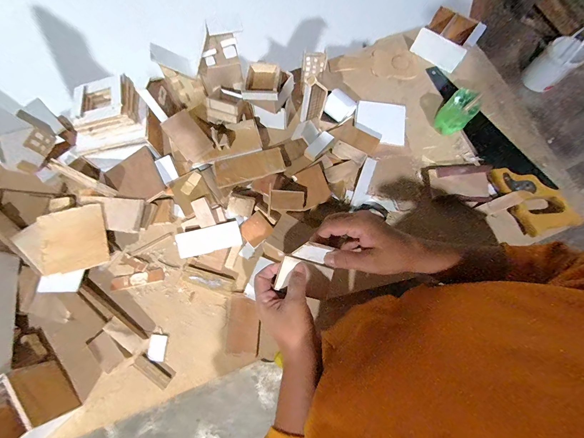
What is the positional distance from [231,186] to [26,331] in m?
0.413

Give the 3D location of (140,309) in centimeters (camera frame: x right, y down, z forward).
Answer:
(-26.4, 15.7, 45.5)

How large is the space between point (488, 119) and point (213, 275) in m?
0.640

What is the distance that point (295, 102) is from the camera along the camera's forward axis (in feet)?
1.906

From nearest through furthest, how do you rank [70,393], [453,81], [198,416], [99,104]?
[70,393]
[99,104]
[453,81]
[198,416]

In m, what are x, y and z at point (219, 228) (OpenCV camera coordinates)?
(-0.131, 0.016, 0.472)

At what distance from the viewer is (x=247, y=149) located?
0.525 meters

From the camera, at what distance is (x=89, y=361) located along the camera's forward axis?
0.420 m

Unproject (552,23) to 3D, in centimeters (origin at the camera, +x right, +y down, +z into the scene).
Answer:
(177.8, -133.7, 178.6)

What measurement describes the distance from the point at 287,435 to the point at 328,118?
1.737 ft

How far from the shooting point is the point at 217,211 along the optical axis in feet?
1.565

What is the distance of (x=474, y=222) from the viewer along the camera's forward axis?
1.610 feet

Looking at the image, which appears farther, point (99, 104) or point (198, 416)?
point (198, 416)

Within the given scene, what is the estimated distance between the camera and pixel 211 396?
3.904ft

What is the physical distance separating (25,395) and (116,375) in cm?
10.4

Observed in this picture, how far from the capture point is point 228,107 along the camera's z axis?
18.90 inches

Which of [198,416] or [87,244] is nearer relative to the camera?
[87,244]

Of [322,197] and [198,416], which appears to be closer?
[322,197]

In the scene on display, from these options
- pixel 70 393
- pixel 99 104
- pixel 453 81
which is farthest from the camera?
pixel 453 81

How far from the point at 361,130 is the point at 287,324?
0.391m

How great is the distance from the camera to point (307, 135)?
535mm

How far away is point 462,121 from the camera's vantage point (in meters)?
0.495

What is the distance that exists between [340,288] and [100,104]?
56.6 cm
